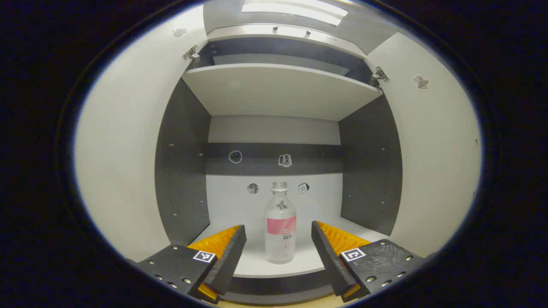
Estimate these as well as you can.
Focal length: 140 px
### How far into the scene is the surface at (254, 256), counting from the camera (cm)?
Roughly 23.9 centimeters.

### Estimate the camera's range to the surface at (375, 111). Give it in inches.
Looks like 11.8 inches.

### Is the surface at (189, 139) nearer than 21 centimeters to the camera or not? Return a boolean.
False

